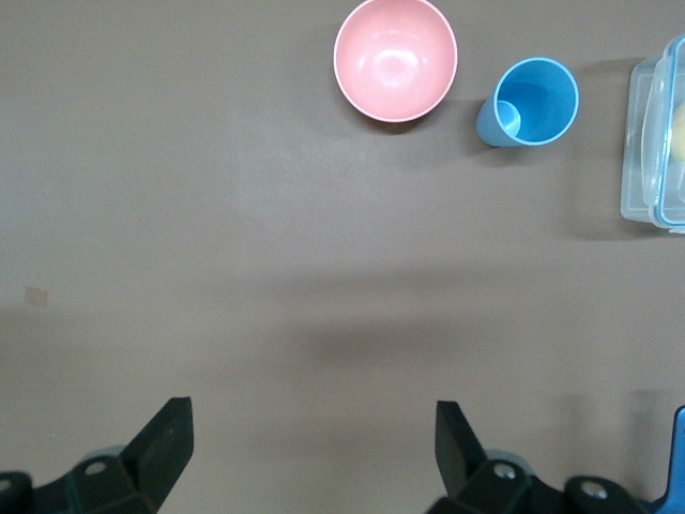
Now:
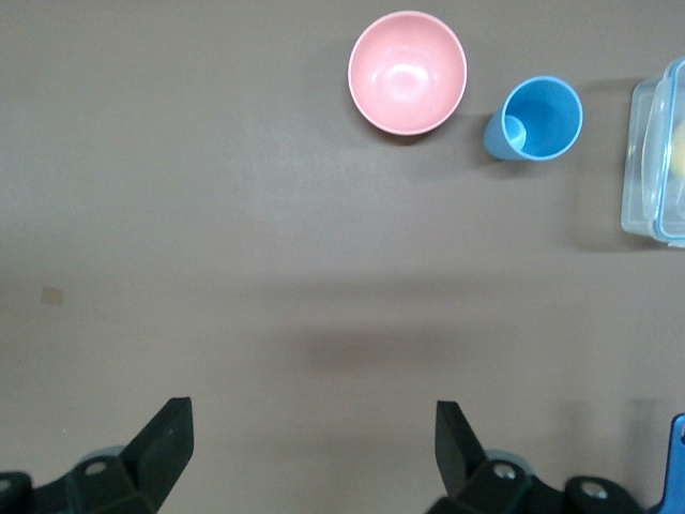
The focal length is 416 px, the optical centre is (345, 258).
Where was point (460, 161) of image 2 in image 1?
[453, 149]
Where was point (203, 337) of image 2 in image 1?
[193, 336]
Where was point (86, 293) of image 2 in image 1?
[70, 294]
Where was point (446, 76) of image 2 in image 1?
[436, 60]
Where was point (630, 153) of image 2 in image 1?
[629, 137]
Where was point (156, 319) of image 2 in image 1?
[144, 319]
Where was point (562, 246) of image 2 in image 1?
[560, 235]
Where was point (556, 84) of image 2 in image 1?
[550, 65]
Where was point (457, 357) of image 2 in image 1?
[453, 351]
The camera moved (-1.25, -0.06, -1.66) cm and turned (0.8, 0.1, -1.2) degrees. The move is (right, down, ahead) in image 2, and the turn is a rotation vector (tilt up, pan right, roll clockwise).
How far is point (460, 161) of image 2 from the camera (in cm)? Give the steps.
Same point in image 1: (453, 149)
Lens distortion: small
With the camera's turn undone = (453, 149) rotated by (-0.8, -0.1, 1.2) degrees = (454, 157)
Parallax in x = 454 - 460 = -6 px, too small to triangulate
Depth: about 53.2 cm
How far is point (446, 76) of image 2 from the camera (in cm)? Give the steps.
Same point in image 1: (436, 60)
Lens distortion: small
With the camera's turn undone = (436, 60) rotated by (-0.8, -0.1, 1.2) degrees = (439, 69)
Parallax in x = 439 - 446 = -7 px, too small to triangulate
Depth: about 49.4 cm
